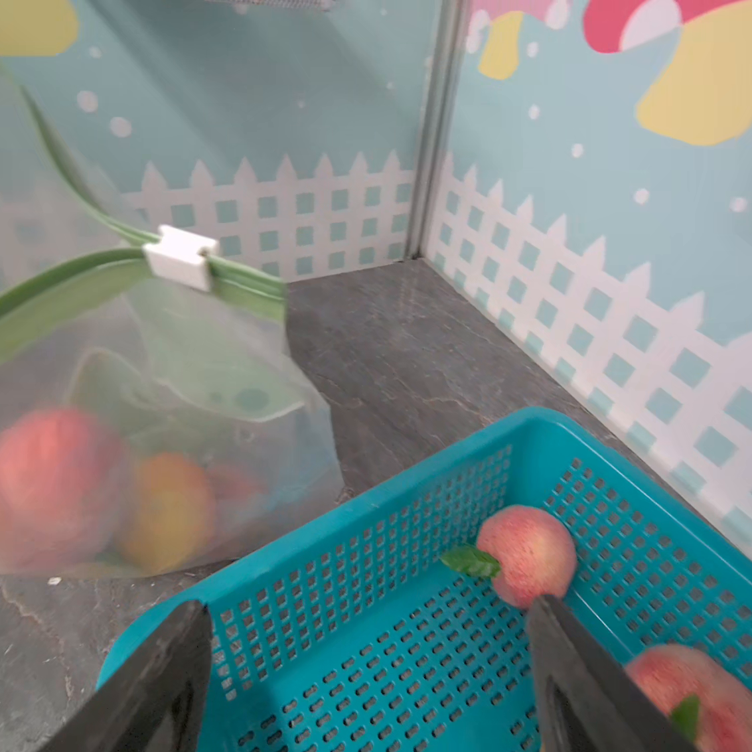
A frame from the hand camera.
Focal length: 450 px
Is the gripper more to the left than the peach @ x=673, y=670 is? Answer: Yep
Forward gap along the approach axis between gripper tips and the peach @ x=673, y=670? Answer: Looks like 0.112 meters.
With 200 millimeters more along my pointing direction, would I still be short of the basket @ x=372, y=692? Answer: Nope
